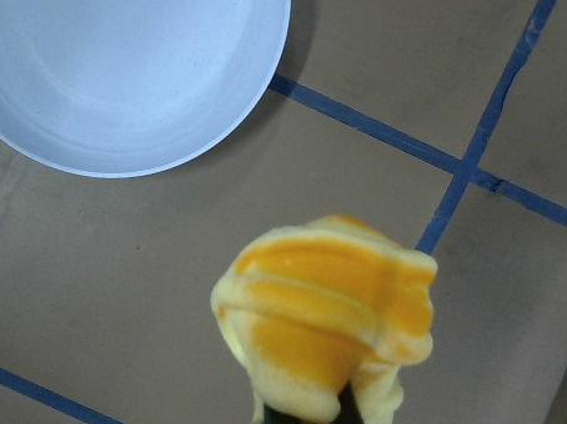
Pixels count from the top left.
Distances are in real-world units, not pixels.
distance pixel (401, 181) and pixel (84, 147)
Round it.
~19 centimeters
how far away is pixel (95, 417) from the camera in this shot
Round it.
Somewhere near 36 centimeters.
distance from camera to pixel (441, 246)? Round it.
Roughly 35 centimeters from the viewpoint.
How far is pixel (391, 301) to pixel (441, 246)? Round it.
I get 21 centimeters.
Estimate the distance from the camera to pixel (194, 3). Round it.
Depth: 33 centimeters.
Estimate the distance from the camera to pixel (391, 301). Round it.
Maybe 15 centimeters.
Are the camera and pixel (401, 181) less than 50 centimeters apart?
yes
